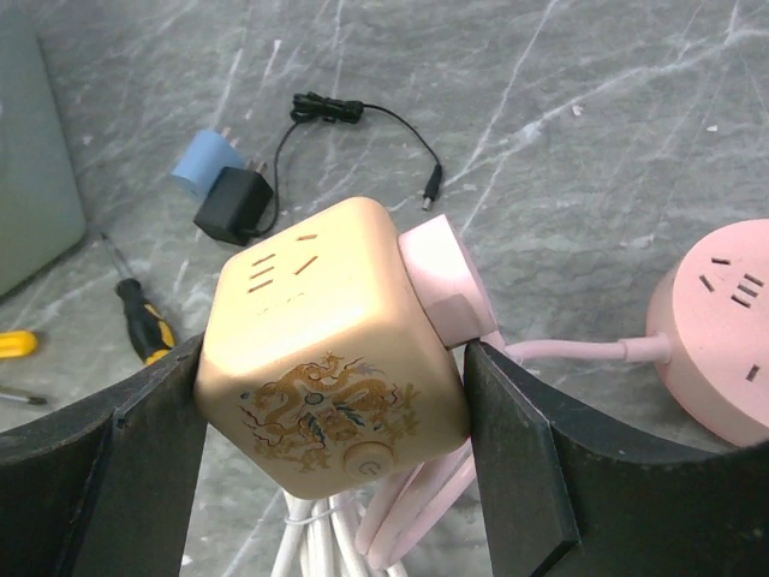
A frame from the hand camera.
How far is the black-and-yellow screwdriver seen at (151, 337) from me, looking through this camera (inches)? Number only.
13.2
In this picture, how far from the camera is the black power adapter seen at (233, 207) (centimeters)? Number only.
35.8
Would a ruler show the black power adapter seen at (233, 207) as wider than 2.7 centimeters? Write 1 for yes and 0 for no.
1
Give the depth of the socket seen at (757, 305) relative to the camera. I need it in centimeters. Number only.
20.6
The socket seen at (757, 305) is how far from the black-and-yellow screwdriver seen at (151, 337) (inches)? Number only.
12.7
